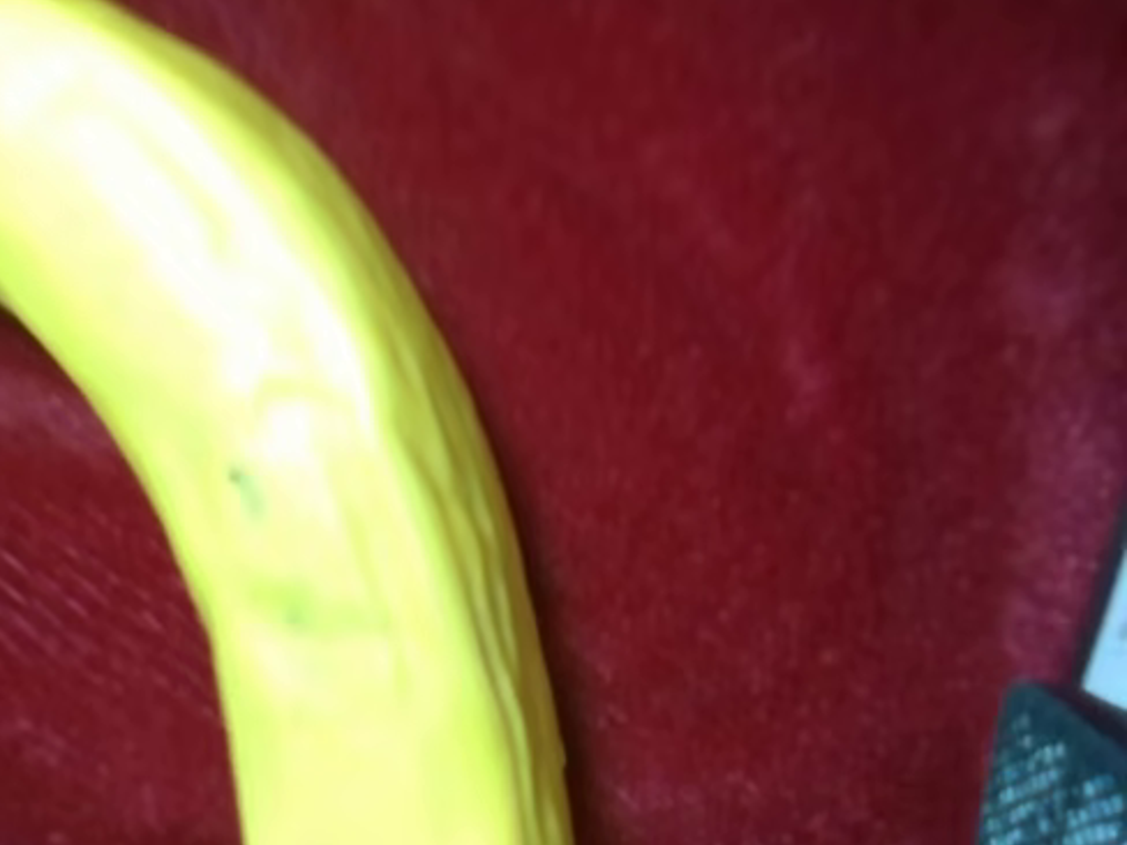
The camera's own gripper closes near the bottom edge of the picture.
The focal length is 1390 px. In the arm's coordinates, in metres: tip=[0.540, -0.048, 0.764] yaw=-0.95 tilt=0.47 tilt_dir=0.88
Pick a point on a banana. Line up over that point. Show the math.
Banana: pixel (10, 125)
Where the gripper would land: (451, 774)
Error right in the image ~ -0.044 m
Error up in the image ~ 0.065 m
Image right, in the arm's axes = (cos(yaw), sin(yaw)) = (cos(-0.95), sin(-0.95)) = (0.582, -0.813)
Image up, in the arm's axes = (-sin(yaw), cos(yaw)) = (0.813, 0.582)
Move = error right * image right + error up * image up = -0.044 * (0.582, -0.813) + 0.065 * (0.813, 0.582) = (0.027, 0.074) m
Target = tip + move = (0.540, -0.048) + (0.027, 0.074) = (0.567, 0.026) m
Distance to move = sqrt(0.027**2 + 0.074**2) = 0.079 m
Lined up before the move (within 0.02 m)? 0.079 >= 0.02, so no
